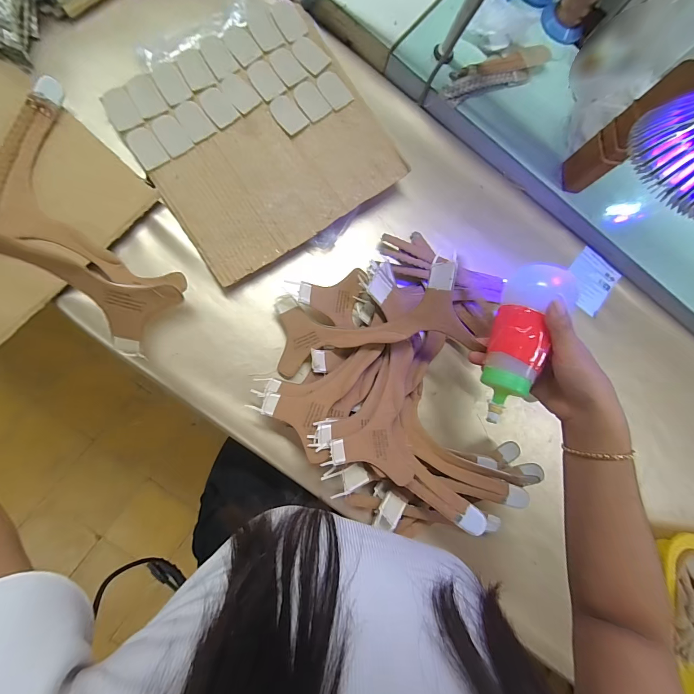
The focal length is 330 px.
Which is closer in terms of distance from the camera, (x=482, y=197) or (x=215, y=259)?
(x=215, y=259)

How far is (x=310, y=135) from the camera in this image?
43.3 centimetres

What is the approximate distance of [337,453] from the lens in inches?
14.38

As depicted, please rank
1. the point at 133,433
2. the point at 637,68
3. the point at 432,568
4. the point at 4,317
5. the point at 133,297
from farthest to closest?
the point at 133,433 > the point at 637,68 > the point at 4,317 > the point at 133,297 > the point at 432,568

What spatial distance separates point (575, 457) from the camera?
1.100 feet

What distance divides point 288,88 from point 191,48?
12.7 cm

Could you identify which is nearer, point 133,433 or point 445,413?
point 445,413

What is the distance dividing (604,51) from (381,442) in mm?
666

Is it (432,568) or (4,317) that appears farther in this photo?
(4,317)

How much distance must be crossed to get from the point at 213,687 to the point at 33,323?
1.215m

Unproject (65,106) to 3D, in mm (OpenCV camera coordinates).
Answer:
(-345, -295, 411)

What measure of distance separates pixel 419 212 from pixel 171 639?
0.497 metres

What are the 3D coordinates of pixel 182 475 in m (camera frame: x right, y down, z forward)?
(-0.567, 0.443, 1.158)

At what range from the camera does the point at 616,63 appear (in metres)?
0.486

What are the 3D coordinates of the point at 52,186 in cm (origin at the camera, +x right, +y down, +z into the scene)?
(-34.3, -18.7, 39.0)

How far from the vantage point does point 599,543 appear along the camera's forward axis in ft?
1.048

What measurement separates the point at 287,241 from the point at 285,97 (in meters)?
0.187

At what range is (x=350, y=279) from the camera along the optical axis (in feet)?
1.381

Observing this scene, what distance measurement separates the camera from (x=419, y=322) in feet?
1.249

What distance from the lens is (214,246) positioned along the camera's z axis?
41.1 centimetres

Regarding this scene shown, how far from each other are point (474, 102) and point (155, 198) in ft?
1.490

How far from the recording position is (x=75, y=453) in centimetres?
100.3

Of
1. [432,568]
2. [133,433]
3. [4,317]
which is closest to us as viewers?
[432,568]
